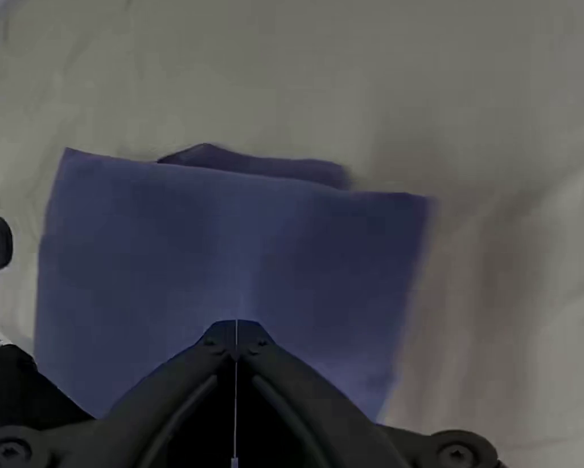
Pixel column 418, row 26 sits 8.1 inches from the camera.
The vector from pixel column 461, row 322 to pixel column 418, row 26 has a length of 8.2 inches.
From where the picture was taken, pixel column 242, row 93 is about 8.9 inches away.
From the camera, pixel column 380, row 189 is more distant than pixel column 461, row 322 by 1.0 inches.
Of pixel column 130, row 324 and pixel column 284, row 167, the more remote from the camera is pixel column 284, row 167.
In camera coordinates, pixel column 272, row 361 has a depth of 3.2 inches.
The Euclidean distance from pixel column 284, row 167 to pixel column 242, row 93 measures 2.9 inches.
